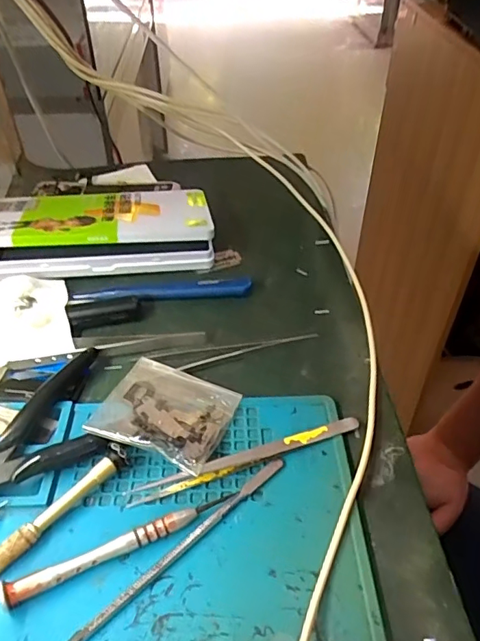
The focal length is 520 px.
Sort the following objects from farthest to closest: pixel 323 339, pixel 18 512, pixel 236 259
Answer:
pixel 236 259 > pixel 323 339 > pixel 18 512

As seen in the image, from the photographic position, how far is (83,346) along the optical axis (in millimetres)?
346

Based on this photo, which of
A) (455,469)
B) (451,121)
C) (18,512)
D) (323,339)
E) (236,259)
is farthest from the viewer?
(451,121)

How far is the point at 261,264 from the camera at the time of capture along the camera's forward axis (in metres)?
0.427

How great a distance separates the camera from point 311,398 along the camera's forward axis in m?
0.313

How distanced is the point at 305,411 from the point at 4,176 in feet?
1.328

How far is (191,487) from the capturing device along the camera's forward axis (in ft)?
0.880

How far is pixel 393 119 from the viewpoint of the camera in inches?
29.96

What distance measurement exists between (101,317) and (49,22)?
214 millimetres

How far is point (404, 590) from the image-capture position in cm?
23.0

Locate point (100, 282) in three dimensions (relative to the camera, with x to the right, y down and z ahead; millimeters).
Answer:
(-109, -29, 403)

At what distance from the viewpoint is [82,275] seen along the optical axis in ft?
1.330

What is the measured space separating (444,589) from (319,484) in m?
0.074

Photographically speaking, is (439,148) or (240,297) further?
(439,148)

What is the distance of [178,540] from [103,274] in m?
0.231

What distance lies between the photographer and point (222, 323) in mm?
373

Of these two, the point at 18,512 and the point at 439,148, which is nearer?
the point at 18,512

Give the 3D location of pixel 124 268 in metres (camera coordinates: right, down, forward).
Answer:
(-0.091, -0.040, 0.409)

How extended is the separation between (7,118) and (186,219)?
0.779ft

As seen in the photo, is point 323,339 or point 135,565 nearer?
point 135,565

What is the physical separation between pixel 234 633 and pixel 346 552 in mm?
65

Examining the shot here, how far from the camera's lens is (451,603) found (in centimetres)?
22.5

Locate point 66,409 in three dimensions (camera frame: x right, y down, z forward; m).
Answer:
(-0.105, 0.054, 0.307)
